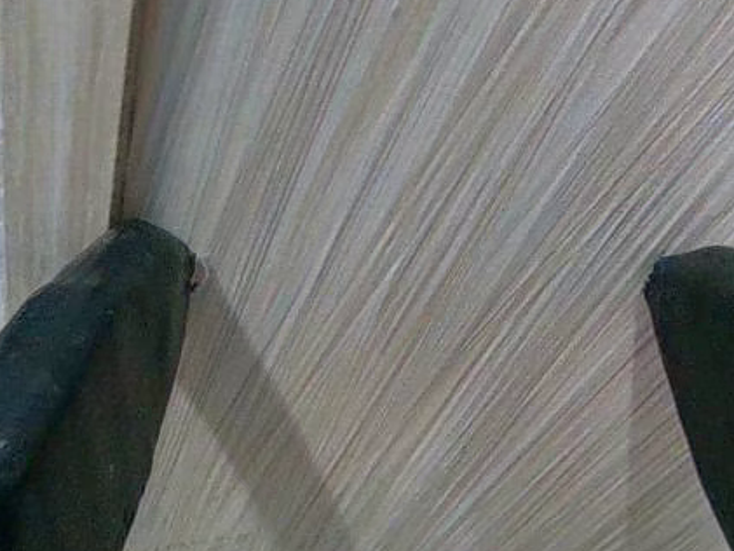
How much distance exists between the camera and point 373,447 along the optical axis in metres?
0.132

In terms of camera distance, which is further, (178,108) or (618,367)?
(618,367)

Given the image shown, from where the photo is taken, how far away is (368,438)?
0.429ft

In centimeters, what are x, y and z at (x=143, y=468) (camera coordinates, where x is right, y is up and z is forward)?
(-2.5, -2.1, 8.1)

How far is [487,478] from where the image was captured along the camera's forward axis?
134 mm

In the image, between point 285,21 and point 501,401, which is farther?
point 501,401

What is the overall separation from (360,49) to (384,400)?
0.062 metres

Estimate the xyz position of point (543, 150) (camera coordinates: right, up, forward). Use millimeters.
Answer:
(23, 16, 93)

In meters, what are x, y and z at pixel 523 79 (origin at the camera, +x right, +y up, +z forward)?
(0.019, 0.024, 0.087)

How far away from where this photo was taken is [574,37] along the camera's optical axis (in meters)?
0.084

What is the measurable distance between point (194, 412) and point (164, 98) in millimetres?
62

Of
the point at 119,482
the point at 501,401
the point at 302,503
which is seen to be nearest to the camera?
the point at 119,482

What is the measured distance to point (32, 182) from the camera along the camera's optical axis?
3.71 inches

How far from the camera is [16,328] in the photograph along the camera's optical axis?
0.068 meters

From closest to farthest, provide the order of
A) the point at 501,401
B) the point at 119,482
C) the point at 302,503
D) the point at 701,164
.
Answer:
the point at 119,482, the point at 701,164, the point at 501,401, the point at 302,503

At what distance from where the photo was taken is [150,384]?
0.268ft

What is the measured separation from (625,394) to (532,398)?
0.57 inches

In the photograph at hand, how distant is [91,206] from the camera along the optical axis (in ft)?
0.312

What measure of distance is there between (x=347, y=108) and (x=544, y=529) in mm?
94

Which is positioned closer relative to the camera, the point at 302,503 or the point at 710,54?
the point at 710,54

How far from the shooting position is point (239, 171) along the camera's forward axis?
0.317 ft

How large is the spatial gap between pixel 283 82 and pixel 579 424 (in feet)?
0.247

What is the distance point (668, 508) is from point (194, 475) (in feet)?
0.292
